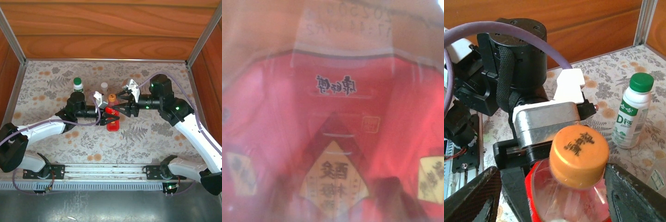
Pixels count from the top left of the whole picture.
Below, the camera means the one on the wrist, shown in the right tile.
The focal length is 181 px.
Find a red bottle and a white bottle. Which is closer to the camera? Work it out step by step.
Red bottle: pixel (552, 197), depth ≈ 11.8 cm
White bottle: pixel (630, 120), depth ≈ 37.7 cm
Depths: 11.8 < 37.7
Closer to the camera: red bottle
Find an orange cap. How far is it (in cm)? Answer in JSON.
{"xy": [580, 150], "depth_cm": 9.2}
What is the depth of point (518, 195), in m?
0.148
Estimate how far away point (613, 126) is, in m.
0.510
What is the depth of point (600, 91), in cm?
61.4
